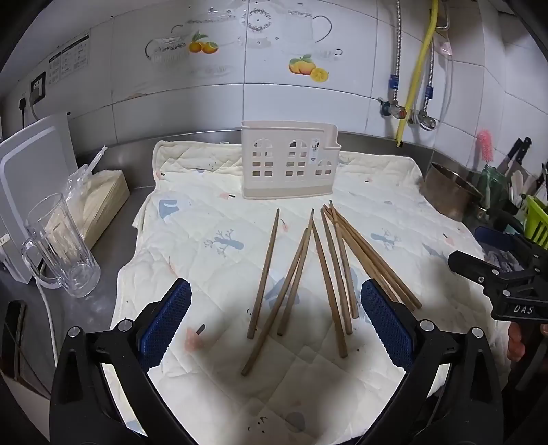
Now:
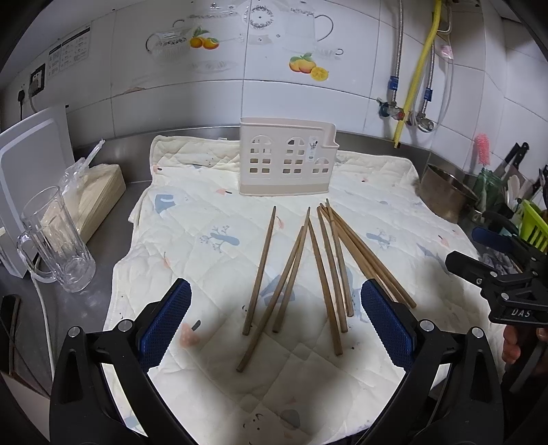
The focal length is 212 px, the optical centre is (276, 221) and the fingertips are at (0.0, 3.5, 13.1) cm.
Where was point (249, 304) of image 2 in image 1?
[253, 307]
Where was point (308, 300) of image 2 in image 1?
[313, 302]
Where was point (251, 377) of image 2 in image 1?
[255, 380]
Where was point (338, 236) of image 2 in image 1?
[342, 237]
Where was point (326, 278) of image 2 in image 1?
[331, 280]
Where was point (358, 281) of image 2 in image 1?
[361, 282]
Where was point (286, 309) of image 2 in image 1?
[291, 312]
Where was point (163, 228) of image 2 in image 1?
[167, 233]
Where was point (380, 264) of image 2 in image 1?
[384, 265]
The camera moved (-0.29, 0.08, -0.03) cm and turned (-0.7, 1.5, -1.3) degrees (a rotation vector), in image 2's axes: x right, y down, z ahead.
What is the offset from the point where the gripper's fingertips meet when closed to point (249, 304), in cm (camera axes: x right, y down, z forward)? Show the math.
Same point in image 1: (253, 307)
Lens distortion: small
Corrected for the turn = (253, 307) rotated by (0.7, -1.5, 1.3) degrees = (246, 304)
Parallax in x = 246 - 249 = -3 px, too small to triangulate
Depth by eye ≈ 22.5 cm
Right of the camera ≈ -3.0 cm
Down from the camera ≈ 9.4 cm
Offset = (right, down, depth) - fingertips = (-3.0, 9.4, 22.5) - (0.0, 3.5, 13.1) = (-3.0, 5.9, 9.4) cm
Between the fingers? no
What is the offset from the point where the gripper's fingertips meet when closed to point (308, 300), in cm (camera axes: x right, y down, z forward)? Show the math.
Same point in image 1: (313, 302)
Lens distortion: small
Corrected for the turn = (313, 302) rotated by (0.7, -1.5, 1.3) degrees = (305, 299)
Parallax in x = 305 - 308 = -3 px, too small to triangulate
Depth by eye ≈ 23.7 cm
Right of the camera ≈ 3.8 cm
Down from the camera ≈ 9.3 cm
Offset = (right, down, depth) - fingertips = (3.8, 9.3, 23.7) - (0.0, 3.5, 13.1) = (3.8, 5.8, 10.6) cm
Between the fingers? no
